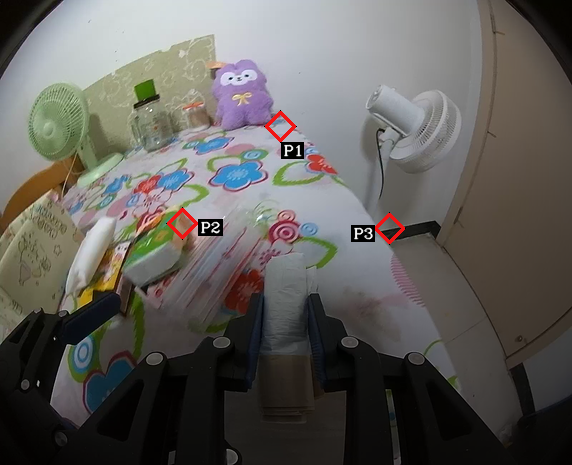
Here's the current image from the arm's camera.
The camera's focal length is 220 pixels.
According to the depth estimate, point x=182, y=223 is 17.5 centimetres from the camera.
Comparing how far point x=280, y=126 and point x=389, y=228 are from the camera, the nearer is point x=280, y=126.
